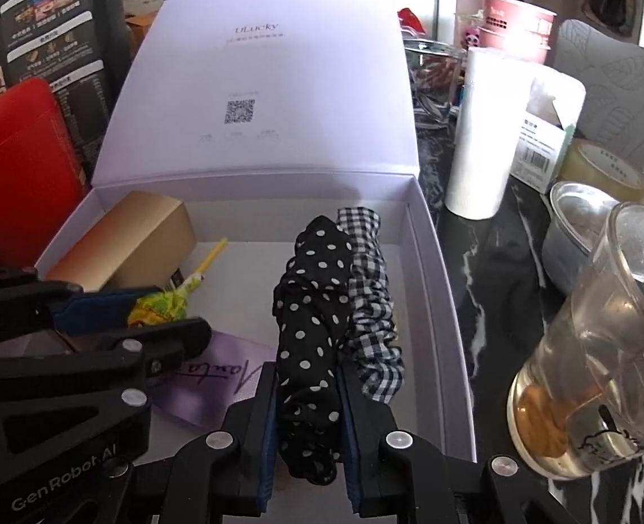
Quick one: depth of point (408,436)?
7.4 cm.
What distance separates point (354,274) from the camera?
13.7 cm.
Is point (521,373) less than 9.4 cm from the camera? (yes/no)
No.
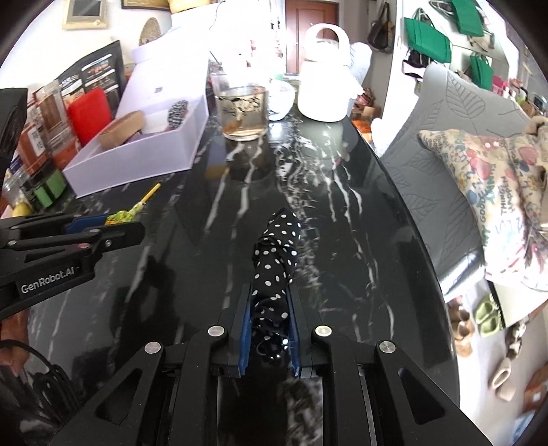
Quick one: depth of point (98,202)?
22.7 cm.
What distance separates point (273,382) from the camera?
10.8 cm.
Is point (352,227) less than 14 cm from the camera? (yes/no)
No.
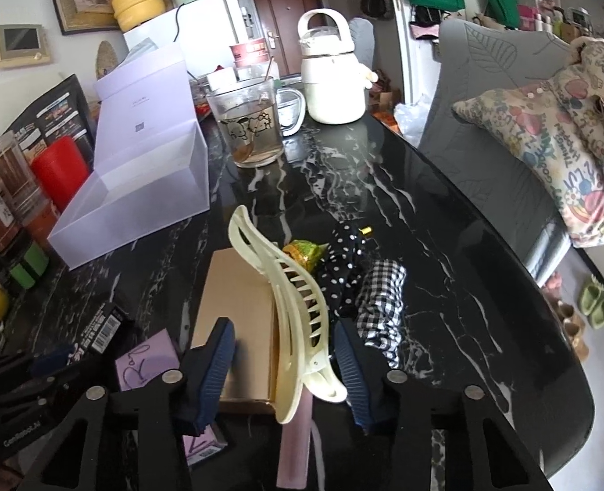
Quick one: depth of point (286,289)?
13.0 cm.
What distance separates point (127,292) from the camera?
21.7 cm.
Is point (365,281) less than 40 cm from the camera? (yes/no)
Yes.
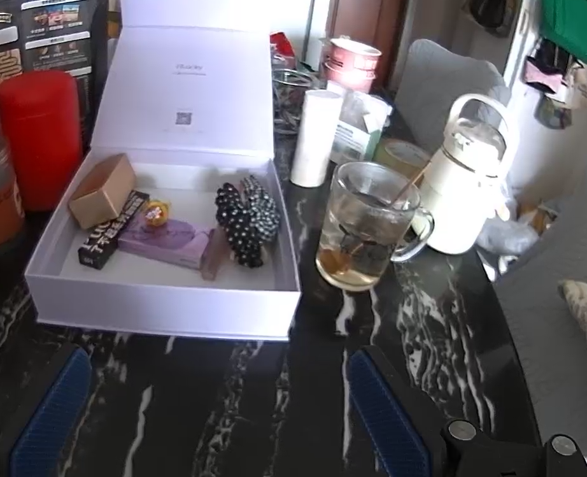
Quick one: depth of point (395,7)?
337.4 cm.
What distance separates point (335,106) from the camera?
48.2 cm.
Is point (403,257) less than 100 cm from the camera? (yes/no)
Yes.
